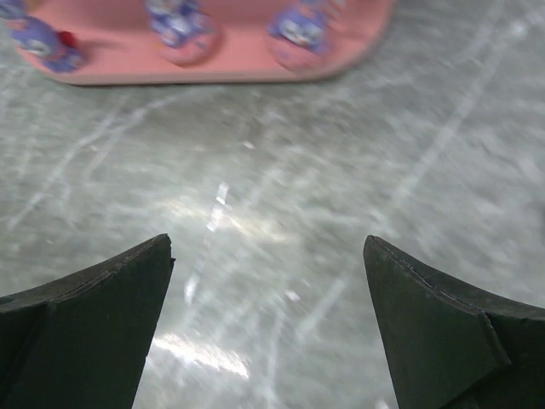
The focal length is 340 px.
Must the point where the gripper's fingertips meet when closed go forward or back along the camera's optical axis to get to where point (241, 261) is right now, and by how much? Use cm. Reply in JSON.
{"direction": "forward", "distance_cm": 14.0}

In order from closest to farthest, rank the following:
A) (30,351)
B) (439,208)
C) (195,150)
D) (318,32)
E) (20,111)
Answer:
(30,351)
(318,32)
(439,208)
(195,150)
(20,111)

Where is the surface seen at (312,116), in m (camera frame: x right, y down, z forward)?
(0.032, -0.082, 0.318)

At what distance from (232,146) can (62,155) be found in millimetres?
177

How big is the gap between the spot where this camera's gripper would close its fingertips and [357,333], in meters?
0.158

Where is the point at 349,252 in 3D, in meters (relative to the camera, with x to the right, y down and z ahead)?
(0.059, 0.042, 0.281)

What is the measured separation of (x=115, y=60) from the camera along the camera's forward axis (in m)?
0.326

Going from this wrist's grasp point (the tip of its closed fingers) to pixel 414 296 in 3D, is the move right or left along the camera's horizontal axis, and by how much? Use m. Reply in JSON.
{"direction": "right", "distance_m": 0.044}

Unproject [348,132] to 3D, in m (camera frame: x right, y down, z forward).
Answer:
(0.065, -0.065, 0.310)

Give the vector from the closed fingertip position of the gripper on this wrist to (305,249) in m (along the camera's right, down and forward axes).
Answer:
(0.028, 0.021, 0.137)

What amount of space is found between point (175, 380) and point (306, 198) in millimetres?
186

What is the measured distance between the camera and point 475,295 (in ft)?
0.269

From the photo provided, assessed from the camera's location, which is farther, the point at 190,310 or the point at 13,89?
the point at 13,89

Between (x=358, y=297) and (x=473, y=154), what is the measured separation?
161 millimetres

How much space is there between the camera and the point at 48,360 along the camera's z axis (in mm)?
72

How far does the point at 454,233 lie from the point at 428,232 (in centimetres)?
2.1

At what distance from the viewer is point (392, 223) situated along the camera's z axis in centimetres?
28.4

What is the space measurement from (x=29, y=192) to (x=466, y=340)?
0.392 m

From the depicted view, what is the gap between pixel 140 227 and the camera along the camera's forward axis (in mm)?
308

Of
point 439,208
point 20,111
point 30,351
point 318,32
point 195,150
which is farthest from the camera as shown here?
point 20,111

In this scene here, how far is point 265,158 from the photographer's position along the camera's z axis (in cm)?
31.2

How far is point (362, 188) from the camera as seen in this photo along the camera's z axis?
0.966 feet

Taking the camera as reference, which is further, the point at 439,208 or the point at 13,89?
the point at 13,89

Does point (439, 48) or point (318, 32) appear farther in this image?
point (439, 48)

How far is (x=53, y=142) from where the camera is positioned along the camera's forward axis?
34.3 centimetres

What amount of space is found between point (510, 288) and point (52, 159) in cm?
43.5

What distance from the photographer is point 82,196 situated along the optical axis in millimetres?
323
